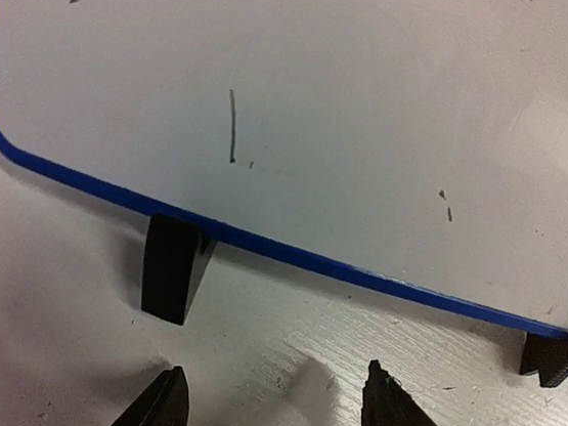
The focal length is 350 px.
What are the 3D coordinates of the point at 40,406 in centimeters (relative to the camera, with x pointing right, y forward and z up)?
(-7.8, 8.2, -6.3)

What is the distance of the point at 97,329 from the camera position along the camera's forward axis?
0.10 m

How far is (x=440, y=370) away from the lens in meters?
0.12

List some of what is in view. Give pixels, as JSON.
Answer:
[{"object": "short dark stroke", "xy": [233, 126]}, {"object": "board", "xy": [368, 92]}]

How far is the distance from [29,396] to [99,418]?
26mm

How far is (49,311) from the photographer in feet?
0.31

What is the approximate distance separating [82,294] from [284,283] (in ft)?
0.23

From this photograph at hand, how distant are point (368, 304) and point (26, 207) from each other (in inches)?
5.23

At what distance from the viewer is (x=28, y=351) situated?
3.44 inches

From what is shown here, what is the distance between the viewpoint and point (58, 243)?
0.10 meters

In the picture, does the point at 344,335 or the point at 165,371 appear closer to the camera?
the point at 165,371

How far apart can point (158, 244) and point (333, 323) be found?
6.5cm

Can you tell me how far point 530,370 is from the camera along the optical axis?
11.9 centimetres

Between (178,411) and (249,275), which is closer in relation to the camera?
(178,411)

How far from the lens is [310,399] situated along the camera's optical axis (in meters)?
0.10

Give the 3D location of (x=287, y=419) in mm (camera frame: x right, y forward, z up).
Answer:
(1, 101, -67)

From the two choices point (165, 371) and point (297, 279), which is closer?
point (165, 371)

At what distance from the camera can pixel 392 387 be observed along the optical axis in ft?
0.26
